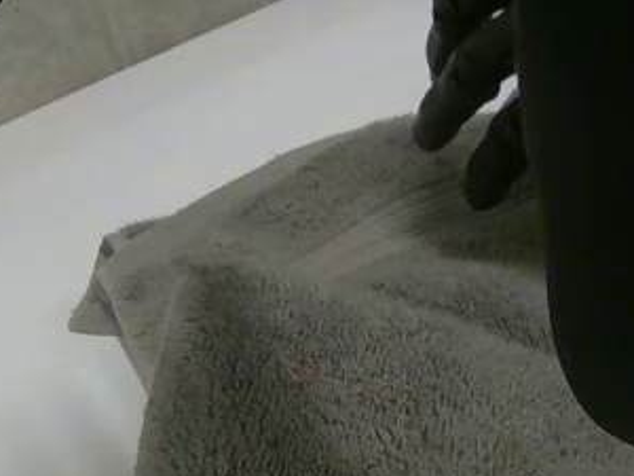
1. Say which is nearer to the lens: the point at (53, 193) or the point at (172, 108).
the point at (53, 193)
2. 0.6 metres: is the point at (36, 352) farther than that from the camera? Reply YES or NO.
NO
3. which is deeper the point at (136, 153) or the point at (252, 68)
the point at (252, 68)
4. How far away from the viewer does the point at (22, 104) sit?
0.749 metres
5. how far away is the point at (172, 108) from the point at (136, 153)
0.081 metres
